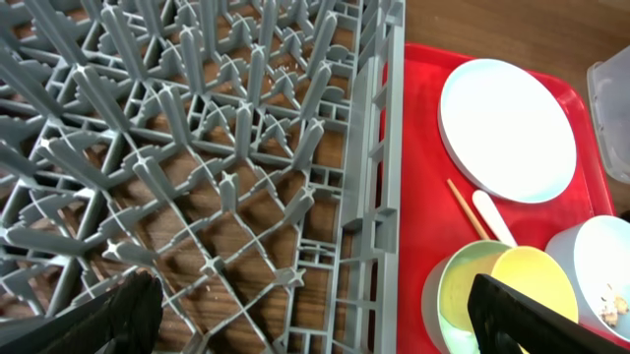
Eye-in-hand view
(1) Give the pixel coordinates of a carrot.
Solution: no carrot visible
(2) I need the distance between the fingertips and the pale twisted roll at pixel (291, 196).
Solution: no pale twisted roll in view
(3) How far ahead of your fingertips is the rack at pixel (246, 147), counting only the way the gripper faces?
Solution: about 18.6 centimeters
